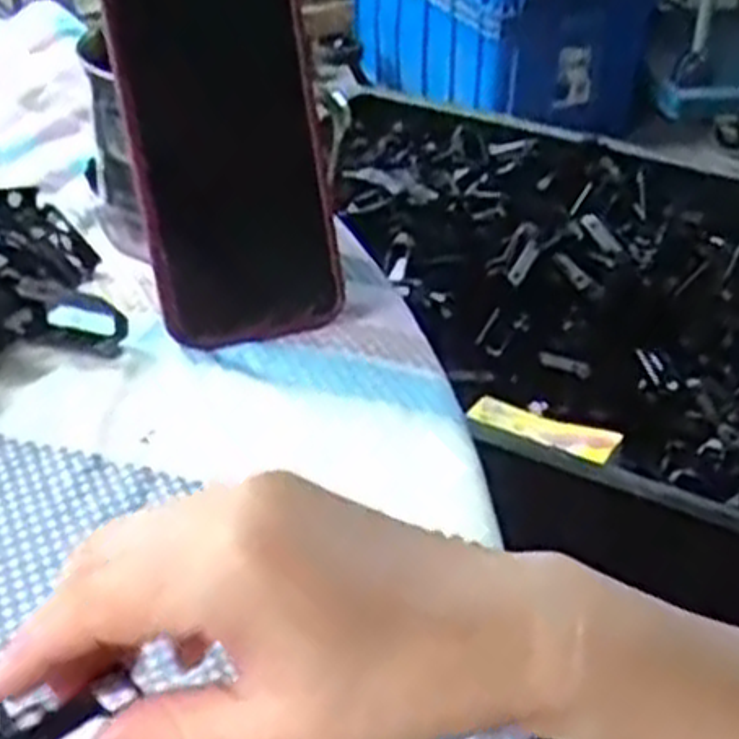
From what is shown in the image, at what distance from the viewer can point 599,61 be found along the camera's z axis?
2451mm

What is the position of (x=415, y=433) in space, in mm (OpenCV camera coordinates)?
(18, 24, 426)

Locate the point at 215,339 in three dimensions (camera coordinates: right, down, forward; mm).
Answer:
(-63, -12, 464)

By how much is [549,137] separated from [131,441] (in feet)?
2.25

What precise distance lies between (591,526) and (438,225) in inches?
12.43

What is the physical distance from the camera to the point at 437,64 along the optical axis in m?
2.53

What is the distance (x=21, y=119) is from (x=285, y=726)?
0.46m

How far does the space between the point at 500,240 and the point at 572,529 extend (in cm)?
31.0

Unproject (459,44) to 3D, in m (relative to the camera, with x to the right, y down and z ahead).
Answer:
(0.192, -0.686, 2.424)

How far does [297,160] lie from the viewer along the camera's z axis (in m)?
0.47

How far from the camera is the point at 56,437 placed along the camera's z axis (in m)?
0.43

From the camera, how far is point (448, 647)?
9.81 inches

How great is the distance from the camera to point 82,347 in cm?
46.6

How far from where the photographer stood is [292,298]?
47.4cm

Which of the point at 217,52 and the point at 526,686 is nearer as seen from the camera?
the point at 526,686

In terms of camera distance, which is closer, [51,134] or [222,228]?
[222,228]

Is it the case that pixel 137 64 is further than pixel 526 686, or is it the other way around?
pixel 137 64

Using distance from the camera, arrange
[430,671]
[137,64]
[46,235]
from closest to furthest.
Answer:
[430,671], [137,64], [46,235]

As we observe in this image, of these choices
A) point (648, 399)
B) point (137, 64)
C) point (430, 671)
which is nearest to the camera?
point (430, 671)

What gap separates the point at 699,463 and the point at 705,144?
6.247 ft

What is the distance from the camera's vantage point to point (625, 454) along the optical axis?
0.82 meters

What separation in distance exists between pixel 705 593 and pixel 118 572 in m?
0.49

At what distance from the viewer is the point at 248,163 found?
1.536 feet
